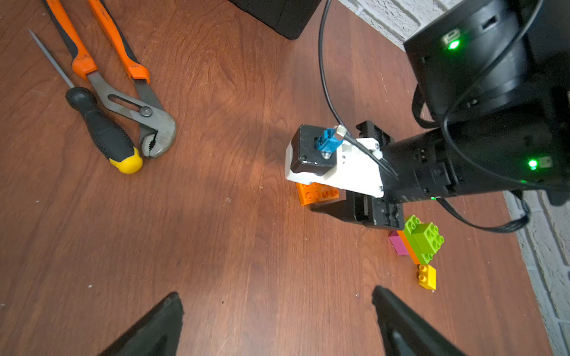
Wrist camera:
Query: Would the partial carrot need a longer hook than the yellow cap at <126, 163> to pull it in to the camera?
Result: yes
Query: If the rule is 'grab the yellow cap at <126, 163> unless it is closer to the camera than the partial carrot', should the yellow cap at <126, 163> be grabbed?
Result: no
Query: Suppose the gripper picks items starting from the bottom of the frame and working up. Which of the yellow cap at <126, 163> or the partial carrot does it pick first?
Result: the partial carrot
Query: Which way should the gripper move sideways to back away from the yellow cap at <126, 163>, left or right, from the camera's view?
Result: right
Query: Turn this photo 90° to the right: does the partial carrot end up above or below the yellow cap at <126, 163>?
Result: below
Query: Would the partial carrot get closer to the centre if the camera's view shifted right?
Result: yes
